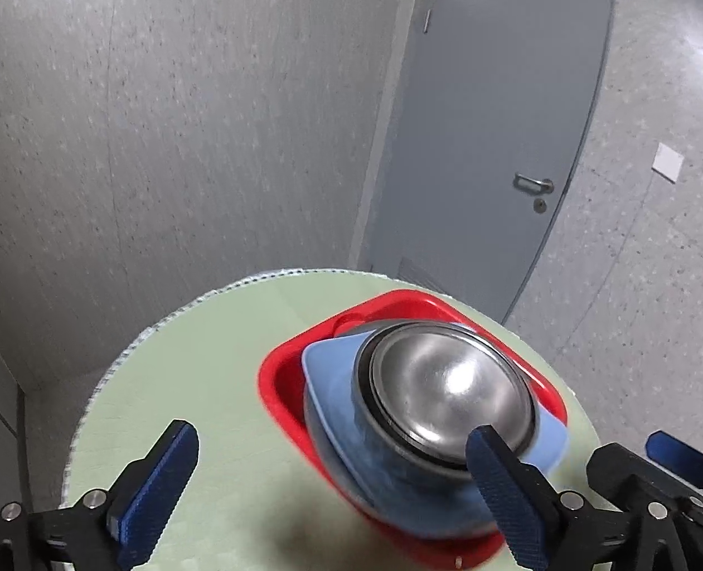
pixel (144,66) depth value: 70.1 cm
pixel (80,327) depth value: 95.2 cm
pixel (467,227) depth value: 117.1 cm
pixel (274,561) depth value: 18.2 cm
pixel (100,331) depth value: 101.9 cm
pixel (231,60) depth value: 85.9 cm
